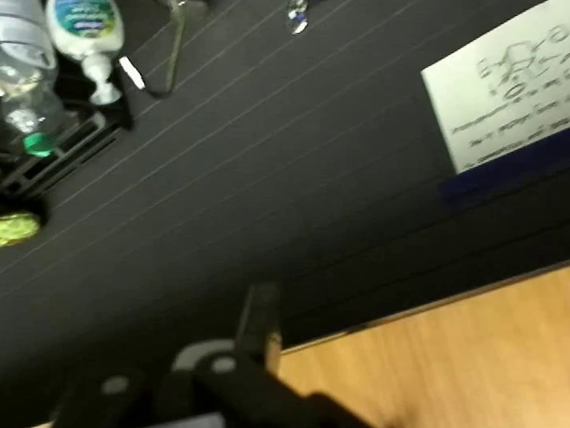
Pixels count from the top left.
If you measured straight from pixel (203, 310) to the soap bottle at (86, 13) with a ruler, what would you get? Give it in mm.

around 400 millimeters

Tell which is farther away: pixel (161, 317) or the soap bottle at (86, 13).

pixel (161, 317)

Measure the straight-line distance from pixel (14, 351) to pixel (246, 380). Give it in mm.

around 1114 millimeters

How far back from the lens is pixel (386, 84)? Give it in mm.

around 686 millimeters

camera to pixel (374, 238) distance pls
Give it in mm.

around 682 millimeters

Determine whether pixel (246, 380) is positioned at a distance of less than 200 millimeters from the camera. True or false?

true

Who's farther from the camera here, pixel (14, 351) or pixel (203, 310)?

pixel (14, 351)

